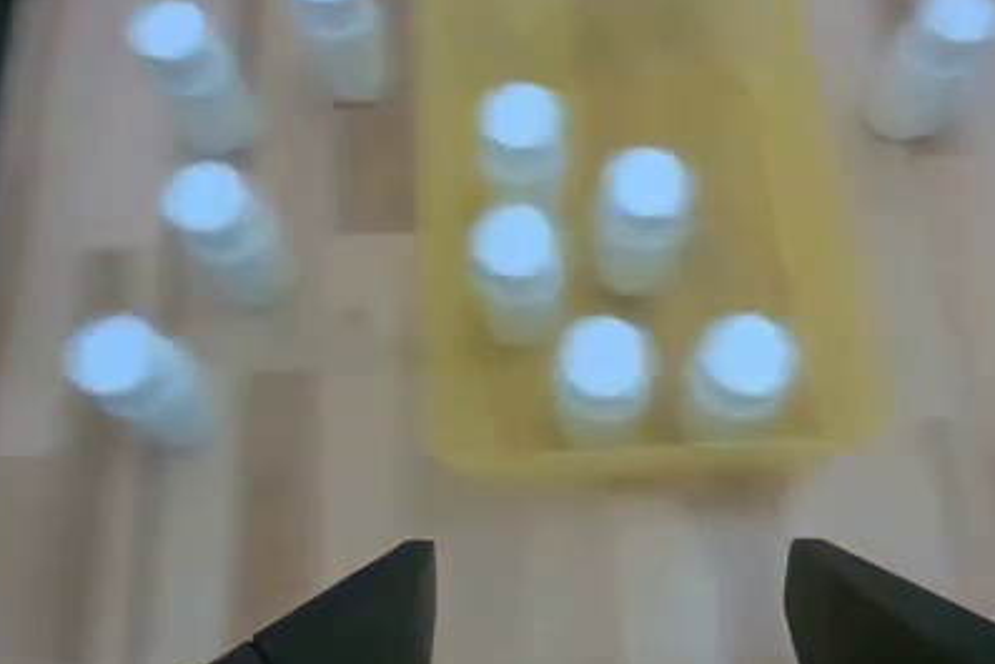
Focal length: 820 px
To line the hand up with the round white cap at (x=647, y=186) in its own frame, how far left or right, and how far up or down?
1.4 inches to the right, 1.2 inches up
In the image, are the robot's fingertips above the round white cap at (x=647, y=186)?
no
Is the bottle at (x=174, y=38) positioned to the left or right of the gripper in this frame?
left
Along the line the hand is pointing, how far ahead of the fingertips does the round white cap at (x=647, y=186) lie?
10.5 inches
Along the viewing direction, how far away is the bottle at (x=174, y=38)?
14.8 inches
